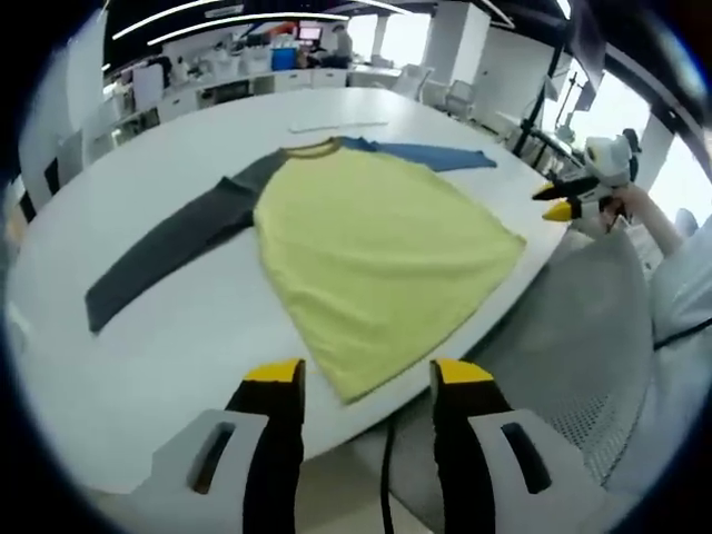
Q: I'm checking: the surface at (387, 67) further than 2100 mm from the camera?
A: yes
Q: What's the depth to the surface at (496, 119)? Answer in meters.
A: 3.642 m
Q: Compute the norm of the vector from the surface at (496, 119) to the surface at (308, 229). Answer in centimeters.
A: 520.8 cm
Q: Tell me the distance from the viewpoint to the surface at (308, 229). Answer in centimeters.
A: 29.4 cm
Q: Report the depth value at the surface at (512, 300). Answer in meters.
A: 0.266 m
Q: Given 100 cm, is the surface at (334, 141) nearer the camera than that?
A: yes
